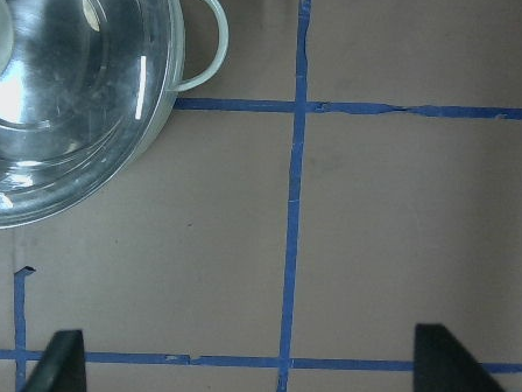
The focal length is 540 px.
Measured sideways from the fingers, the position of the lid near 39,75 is 13 cm to the left.
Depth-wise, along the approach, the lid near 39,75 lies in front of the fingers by 23 cm.
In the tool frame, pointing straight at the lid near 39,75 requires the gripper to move up.
